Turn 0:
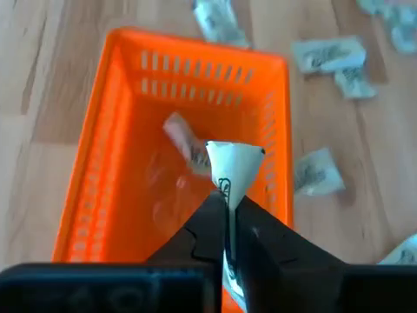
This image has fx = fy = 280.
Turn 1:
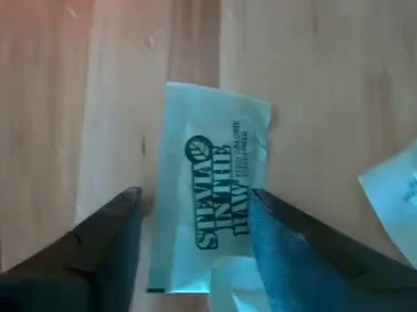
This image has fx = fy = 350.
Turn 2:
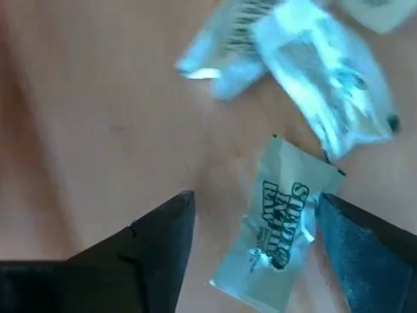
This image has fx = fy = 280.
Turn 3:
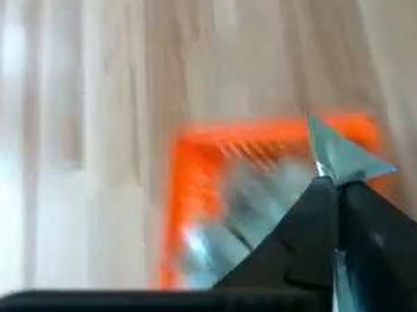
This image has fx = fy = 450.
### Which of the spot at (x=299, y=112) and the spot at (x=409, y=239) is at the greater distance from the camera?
The spot at (x=299, y=112)

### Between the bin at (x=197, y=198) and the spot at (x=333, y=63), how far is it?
~4.7 inches

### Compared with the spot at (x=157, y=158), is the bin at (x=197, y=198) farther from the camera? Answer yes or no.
No

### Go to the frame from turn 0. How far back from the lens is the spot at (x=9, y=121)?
~7.7 inches

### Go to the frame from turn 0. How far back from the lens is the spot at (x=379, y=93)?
~10.4 inches

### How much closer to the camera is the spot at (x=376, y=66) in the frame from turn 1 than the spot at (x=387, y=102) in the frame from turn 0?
5.6 inches

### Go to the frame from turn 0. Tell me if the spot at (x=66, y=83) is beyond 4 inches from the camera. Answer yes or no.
Yes

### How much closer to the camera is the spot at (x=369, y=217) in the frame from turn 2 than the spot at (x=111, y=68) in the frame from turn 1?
1.3 inches

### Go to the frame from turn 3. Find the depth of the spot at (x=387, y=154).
~9.7 inches

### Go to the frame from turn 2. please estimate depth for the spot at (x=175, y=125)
~4.6 inches

